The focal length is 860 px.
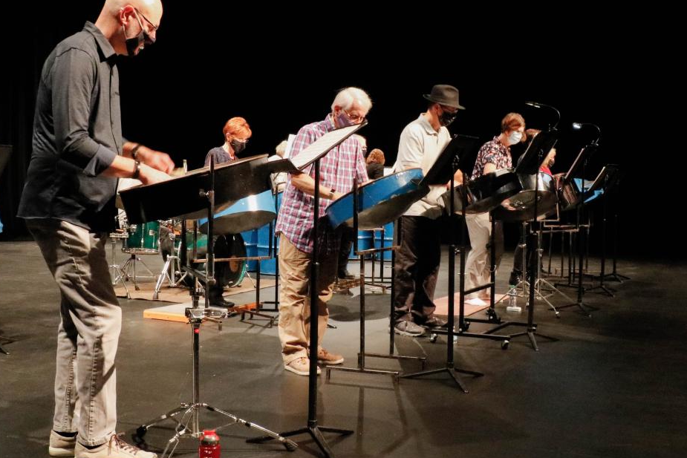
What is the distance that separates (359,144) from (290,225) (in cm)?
49

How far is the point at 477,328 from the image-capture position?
16.8 ft

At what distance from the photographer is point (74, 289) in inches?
99.2

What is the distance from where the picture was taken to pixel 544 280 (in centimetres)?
682

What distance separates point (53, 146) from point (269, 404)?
4.57 ft

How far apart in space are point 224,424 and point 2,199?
896cm

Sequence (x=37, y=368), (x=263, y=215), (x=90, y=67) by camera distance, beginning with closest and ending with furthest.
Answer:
(x=90, y=67)
(x=37, y=368)
(x=263, y=215)

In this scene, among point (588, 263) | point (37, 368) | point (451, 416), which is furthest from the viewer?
point (588, 263)

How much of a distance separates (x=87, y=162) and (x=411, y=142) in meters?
2.53

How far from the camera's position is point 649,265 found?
8915mm

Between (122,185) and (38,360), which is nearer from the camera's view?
(122,185)

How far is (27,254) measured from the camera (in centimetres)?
921

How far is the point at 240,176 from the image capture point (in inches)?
96.9

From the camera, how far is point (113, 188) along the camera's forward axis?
2541 mm

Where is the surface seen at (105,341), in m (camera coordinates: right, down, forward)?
(-0.71, 0.34, 2.57)

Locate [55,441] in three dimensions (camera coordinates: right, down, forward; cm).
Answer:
(-91, 67, 270)

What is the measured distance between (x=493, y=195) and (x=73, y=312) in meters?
2.38

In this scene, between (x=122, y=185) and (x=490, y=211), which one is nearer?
(x=122, y=185)

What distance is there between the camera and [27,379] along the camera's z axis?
3.72m

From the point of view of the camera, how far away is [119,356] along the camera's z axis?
165 inches

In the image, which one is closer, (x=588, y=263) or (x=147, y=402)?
(x=147, y=402)

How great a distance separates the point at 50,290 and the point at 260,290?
5.30 feet

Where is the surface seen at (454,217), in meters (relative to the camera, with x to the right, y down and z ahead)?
(0.54, -0.06, 4.16)
